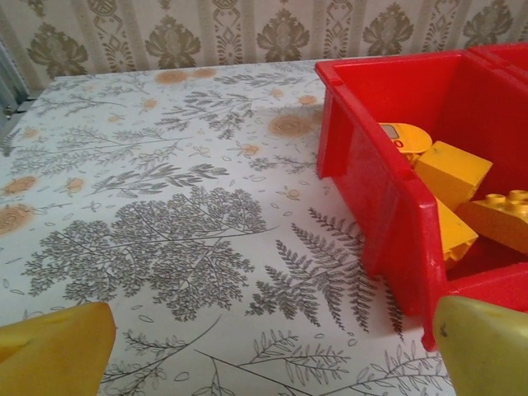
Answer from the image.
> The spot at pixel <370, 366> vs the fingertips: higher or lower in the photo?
lower
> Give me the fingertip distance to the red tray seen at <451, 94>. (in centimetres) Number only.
23.8
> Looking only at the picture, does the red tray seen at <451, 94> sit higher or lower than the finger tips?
higher
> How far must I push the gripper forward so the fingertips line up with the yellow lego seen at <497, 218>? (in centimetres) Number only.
9.0
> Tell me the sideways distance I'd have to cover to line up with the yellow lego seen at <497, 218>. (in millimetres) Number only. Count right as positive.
130
